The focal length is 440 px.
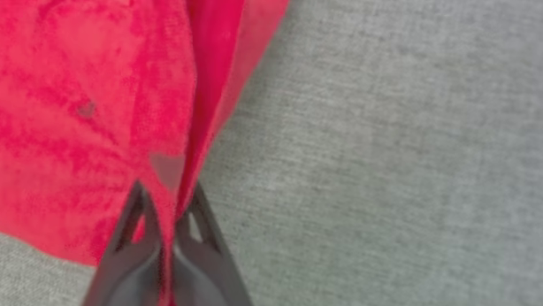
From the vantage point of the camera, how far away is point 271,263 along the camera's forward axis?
5.28 inches

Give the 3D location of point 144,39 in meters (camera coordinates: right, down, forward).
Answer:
(-0.037, -0.034, 0.123)

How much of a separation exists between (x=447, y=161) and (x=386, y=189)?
0.060ft

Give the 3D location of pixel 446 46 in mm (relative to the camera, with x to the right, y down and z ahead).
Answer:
(48, -31, 139)

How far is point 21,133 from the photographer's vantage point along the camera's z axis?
0.408 feet

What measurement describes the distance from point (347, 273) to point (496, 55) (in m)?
0.07

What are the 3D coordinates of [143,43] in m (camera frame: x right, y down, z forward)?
(-0.037, -0.032, 0.123)

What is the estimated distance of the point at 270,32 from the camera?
132 mm

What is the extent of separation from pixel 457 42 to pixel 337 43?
0.109 feet

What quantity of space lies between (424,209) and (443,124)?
0.03m

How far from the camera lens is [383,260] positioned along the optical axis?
137 millimetres

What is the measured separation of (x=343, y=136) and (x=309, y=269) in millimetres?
40

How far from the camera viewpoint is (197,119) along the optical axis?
4.78 inches

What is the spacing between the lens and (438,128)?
0.14m

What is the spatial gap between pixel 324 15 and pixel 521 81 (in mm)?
58

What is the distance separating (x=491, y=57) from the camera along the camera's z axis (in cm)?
14.0

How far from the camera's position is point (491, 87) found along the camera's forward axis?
140 millimetres

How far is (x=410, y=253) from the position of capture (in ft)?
0.45
